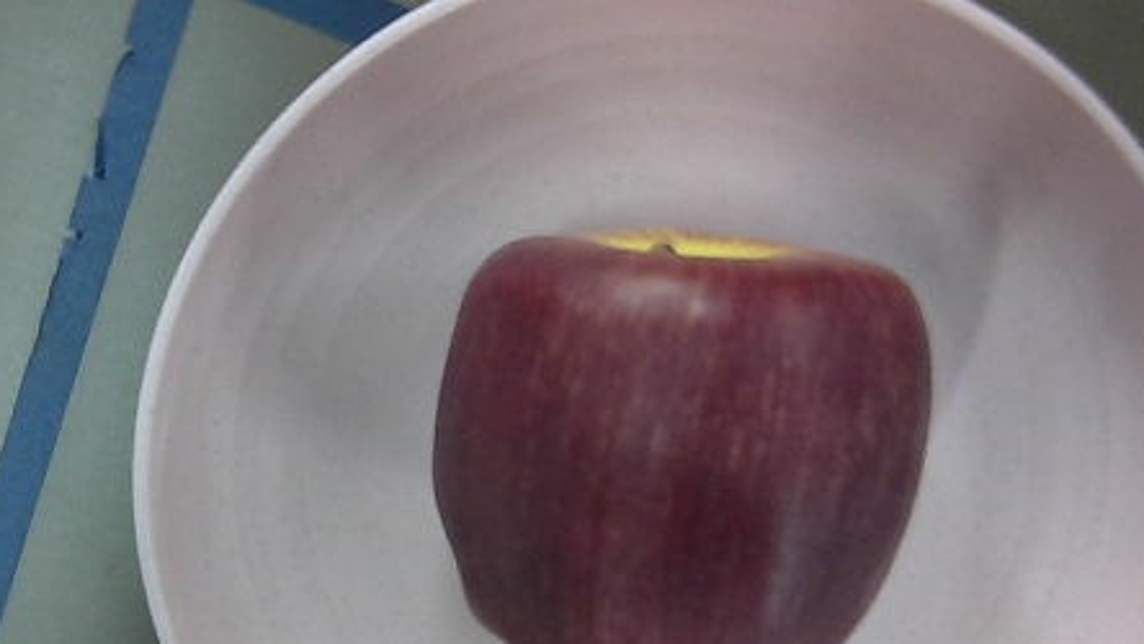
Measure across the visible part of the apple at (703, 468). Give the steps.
True size ≈ 7.0 cm
Edge pixels: (436, 435), (912, 494)
Size in the image = √((912 - 436)² + (494 - 435)²) = 480 px
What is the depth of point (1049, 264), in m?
0.215
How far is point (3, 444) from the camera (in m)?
0.245
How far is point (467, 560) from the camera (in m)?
0.183
